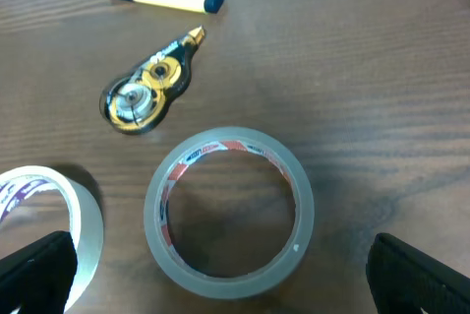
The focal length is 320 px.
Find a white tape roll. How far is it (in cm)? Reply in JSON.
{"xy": [29, 180], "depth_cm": 20.4}
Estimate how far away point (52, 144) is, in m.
0.237
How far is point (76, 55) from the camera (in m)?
0.275
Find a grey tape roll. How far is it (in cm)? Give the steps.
Position in the image: (226, 138)
Edge pixels: (144, 213), (313, 213)
Size in pixels = 313 − 144 = 169 px
Physical size ≈ 9.3 cm
Distance from the camera = focal length × physical size / size in pixels = 320 × 9.3 / 169 = 17.6 cm
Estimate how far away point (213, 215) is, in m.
0.186
